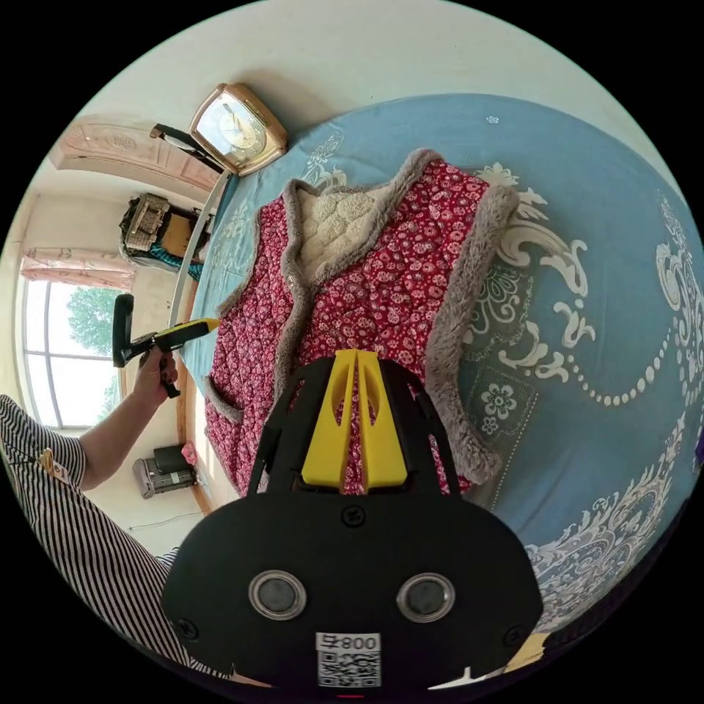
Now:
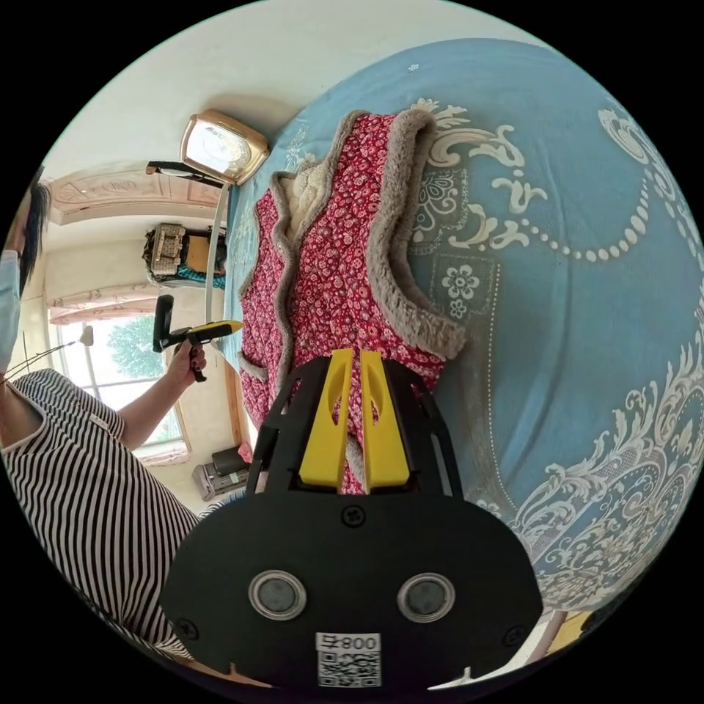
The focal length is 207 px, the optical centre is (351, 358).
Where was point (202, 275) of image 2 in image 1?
[175, 259]
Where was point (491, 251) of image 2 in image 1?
[535, 378]
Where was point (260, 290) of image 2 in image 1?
[247, 317]
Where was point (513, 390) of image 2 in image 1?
[515, 496]
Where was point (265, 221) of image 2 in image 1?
[269, 234]
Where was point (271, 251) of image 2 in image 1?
[272, 276]
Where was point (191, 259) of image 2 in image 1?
[167, 239]
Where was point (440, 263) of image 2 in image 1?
[484, 375]
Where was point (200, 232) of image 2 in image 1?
[183, 212]
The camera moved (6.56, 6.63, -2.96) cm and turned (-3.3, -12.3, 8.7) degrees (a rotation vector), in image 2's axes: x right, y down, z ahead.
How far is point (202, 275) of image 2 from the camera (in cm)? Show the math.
Match in image 1: (175, 259)
Lens distortion: too large to triangulate
Estimated depth ≈ 149.0 cm
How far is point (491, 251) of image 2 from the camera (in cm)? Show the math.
Match in image 1: (535, 378)
Lens distortion: too large to triangulate
Estimated depth ≈ 12.2 cm
